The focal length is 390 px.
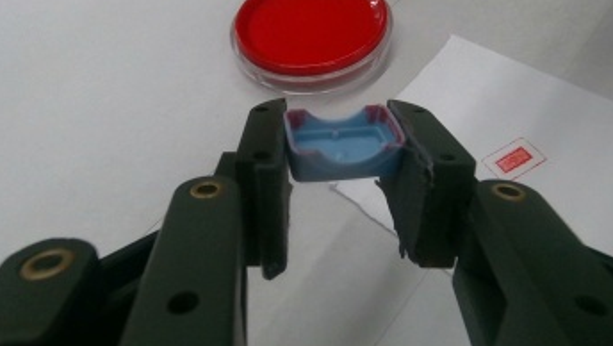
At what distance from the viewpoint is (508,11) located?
19.8cm

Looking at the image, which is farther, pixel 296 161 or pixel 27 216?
pixel 27 216

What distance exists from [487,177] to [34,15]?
0.916ft

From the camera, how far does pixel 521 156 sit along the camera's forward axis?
15.3cm

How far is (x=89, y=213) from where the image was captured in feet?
0.529

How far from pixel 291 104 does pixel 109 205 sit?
0.296 ft

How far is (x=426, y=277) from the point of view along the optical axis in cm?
13.3

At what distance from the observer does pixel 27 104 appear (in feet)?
0.658

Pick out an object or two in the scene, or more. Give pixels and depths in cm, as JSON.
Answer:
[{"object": "small blue cap", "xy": [343, 145], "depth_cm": 7.9}]

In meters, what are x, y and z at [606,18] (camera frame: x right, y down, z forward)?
(0.149, -0.076, 0.188)

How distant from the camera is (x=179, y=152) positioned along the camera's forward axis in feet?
0.567

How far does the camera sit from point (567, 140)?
0.154 meters

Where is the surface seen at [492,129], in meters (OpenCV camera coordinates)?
(0.078, -0.018, 0.161)

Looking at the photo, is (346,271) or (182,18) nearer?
(346,271)

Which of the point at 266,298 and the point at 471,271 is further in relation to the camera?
the point at 266,298

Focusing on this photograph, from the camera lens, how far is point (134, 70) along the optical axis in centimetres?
20.5

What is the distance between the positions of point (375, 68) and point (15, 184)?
6.81 inches

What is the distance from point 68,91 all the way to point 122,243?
0.332 feet
